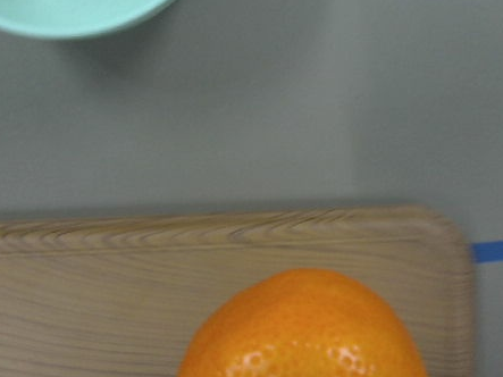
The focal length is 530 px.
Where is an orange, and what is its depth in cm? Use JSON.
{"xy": [309, 333], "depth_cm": 14.4}
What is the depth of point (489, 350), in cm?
27.0
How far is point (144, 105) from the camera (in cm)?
26.8
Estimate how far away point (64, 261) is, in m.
0.251
